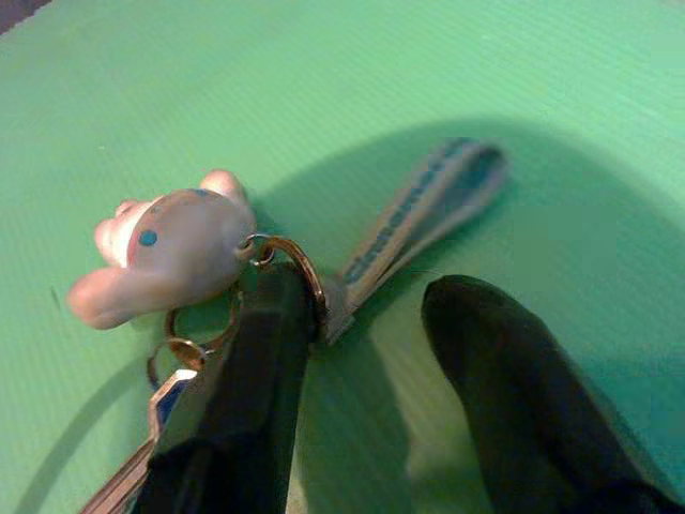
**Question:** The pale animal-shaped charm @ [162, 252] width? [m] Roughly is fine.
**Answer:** 0.03 m

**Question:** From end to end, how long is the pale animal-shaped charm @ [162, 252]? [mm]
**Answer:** 43 mm

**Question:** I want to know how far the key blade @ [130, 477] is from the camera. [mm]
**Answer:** 101 mm

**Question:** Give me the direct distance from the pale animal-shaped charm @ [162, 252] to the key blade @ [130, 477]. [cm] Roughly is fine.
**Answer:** 5 cm

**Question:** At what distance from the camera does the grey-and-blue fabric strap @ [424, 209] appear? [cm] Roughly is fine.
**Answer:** 10 cm

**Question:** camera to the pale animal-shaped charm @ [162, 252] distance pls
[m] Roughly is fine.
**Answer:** 0.10 m

